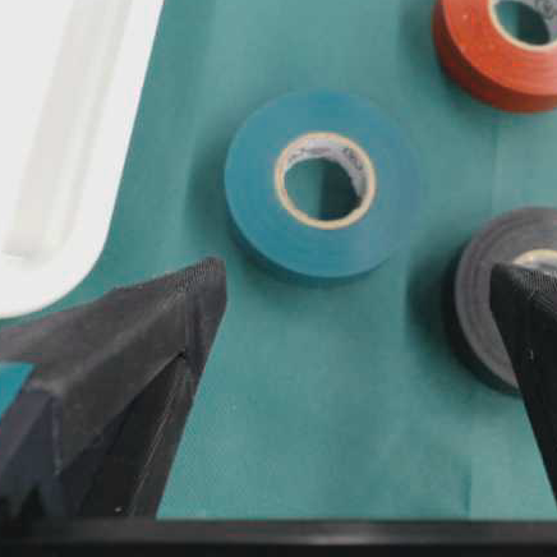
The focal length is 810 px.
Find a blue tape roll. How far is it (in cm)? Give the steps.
Location: (339, 128)
Endpoints: (225, 184), (419, 184)
Span in the image = 419 - 225 = 194 px
Real span ~ 7.1 cm
Depth = focal length * real span / span in the image = 810 * 7.1 / 194 = 29.6 cm
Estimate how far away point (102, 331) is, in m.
0.12
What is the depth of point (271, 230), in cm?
28.4
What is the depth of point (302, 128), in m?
0.30
